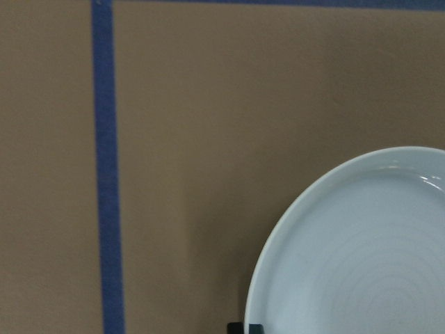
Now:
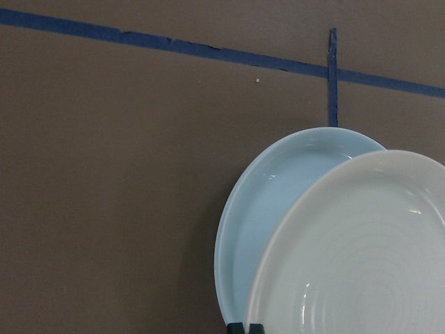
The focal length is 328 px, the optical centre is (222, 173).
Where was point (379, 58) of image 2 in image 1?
out of view
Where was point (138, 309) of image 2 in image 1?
out of view
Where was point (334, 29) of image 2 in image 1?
out of view
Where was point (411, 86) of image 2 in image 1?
out of view
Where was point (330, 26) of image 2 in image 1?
out of view
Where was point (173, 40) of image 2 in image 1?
out of view
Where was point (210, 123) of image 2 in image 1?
out of view
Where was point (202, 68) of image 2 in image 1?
out of view
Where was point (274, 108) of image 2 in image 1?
out of view
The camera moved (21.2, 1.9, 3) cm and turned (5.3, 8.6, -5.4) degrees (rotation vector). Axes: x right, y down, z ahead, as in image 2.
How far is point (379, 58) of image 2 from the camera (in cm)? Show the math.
Same point in image 1: out of view, so can't triangulate
Depth ≈ 28.1 cm
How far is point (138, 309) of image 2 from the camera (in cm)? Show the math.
Same point in image 1: out of view, so can't triangulate
Depth ≈ 20.0 cm
